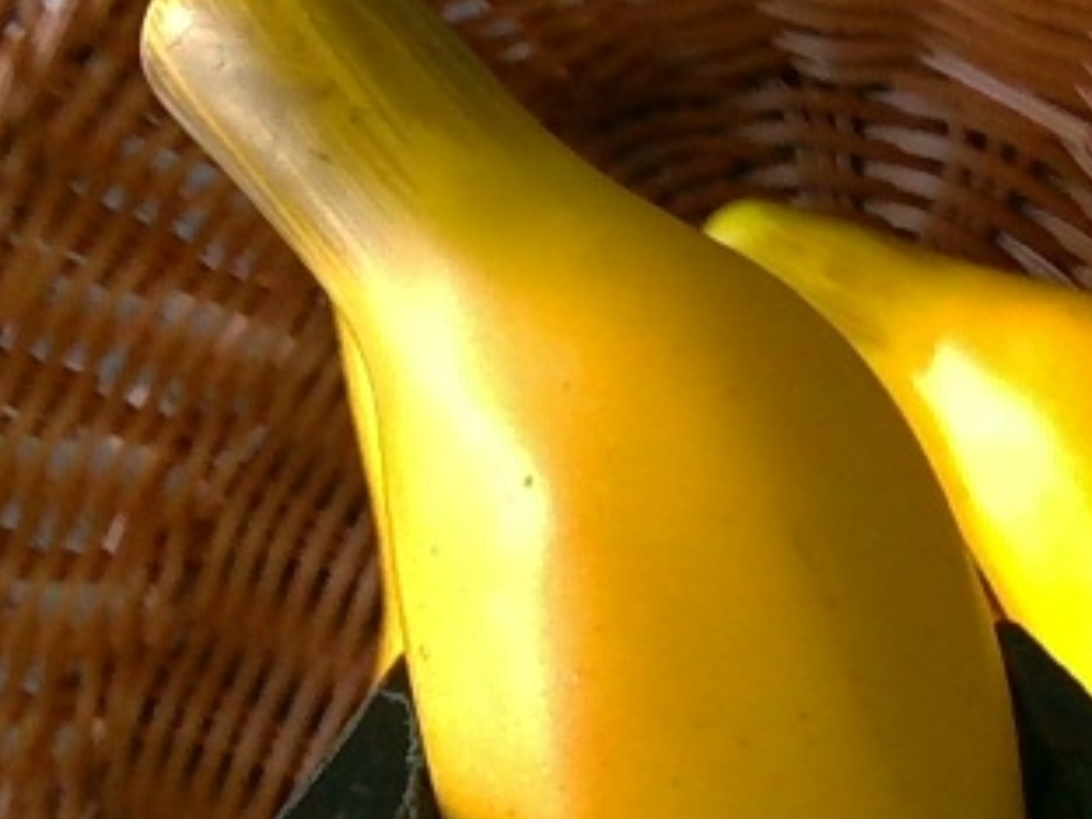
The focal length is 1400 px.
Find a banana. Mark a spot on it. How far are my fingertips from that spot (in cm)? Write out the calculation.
Where the fingertips would meet: at (723, 673), depth ≈ 10.0 cm
Banana: at (708, 684), depth ≈ 7.2 cm
Ahead = object depth - fingertip depth = 7.2 - 10.0 = -2.8 cm
Right of the fingertips ≈ -0.3 cm
Down from the fingertips ≈ -0.6 cm
Distance = √(ahead² + right² + down²) = √((-2.8)² + (-0.3)² + (-0.6)²) = 2.9 cm
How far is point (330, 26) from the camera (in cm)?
9.6
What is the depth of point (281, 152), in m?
0.09
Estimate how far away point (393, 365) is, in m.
0.09
